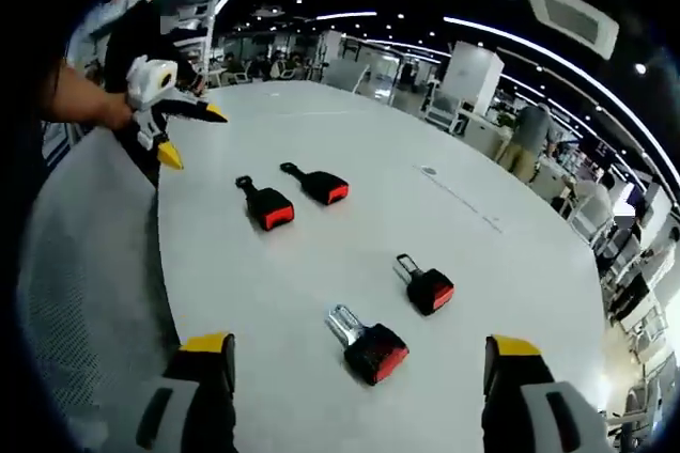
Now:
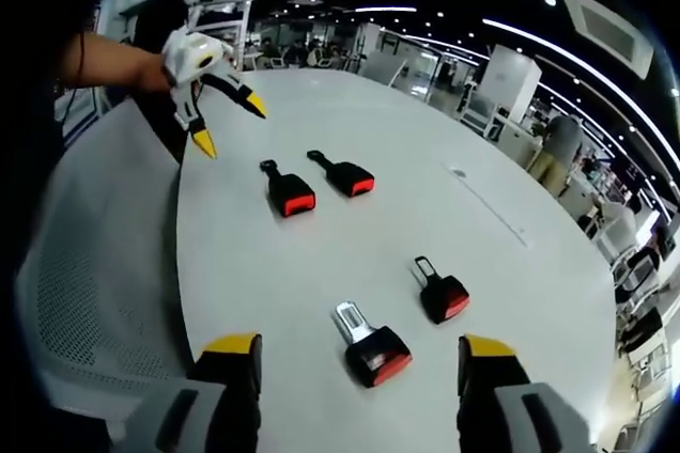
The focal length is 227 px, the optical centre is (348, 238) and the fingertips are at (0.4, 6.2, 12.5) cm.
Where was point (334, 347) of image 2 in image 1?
[331, 350]
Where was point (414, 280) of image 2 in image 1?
[398, 277]
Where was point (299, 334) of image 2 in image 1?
[292, 339]
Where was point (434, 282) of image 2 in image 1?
[418, 277]
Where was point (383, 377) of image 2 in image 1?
[384, 373]
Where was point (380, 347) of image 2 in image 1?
[377, 345]
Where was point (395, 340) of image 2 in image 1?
[390, 336]
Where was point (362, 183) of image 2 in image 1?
[338, 190]
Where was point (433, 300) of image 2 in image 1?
[419, 294]
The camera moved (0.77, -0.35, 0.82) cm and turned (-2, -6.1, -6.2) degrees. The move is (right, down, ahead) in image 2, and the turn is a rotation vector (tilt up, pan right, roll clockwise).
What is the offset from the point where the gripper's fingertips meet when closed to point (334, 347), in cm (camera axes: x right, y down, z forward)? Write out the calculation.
Same point in image 1: (331, 350)
Lens distortion: too large to triangulate
Estimated depth ~ 20.3 cm
Right of the camera ~ -1.4 cm
Down from the camera ~ 10.6 cm
From the fingertips = (right, down, depth) - fingertips = (-1.4, 10.6, 20.3) - (0.4, 6.2, 12.5) = (-1.8, 4.4, 7.8) cm
Between the fingers? no
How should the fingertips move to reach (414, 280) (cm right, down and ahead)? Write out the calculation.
Same point in image 1: (398, 277)
Lens distortion: small
Without the rotation = (398, 277) rotated by (2, 6.1, 6.2) degrees = (419, 276)
Disparity in x = 419 - 414 = 5 px, too small to triangulate
Estimated depth ~ 27.5 cm
Right of the camera ~ 8.3 cm
Down from the camera ~ 5.3 cm
From the fingertips = (right, down, depth) - fingertips = (8.3, 5.3, 27.5) - (0.4, 6.2, 12.5) = (7.9, -0.9, 15.0) cm
Between the fingers? no
